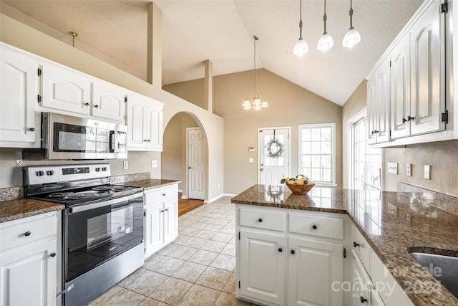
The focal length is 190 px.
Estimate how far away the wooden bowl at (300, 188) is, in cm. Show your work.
Edge pixels: (286, 185), (314, 185)
Actual size ≈ 27.2 cm
Size in the image = 314 − 286 = 28 px
Depth = focal length × actual size / size in the image = 190 × 27.2 / 28 = 184.6 cm
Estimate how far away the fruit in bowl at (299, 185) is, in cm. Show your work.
Edge pixels: (280, 183), (314, 183)
Actual size ≈ 32.6 cm
Size in the image = 314 − 280 = 34 px
Depth = focal length × actual size / size in the image = 190 × 32.6 / 34 = 182.2 cm
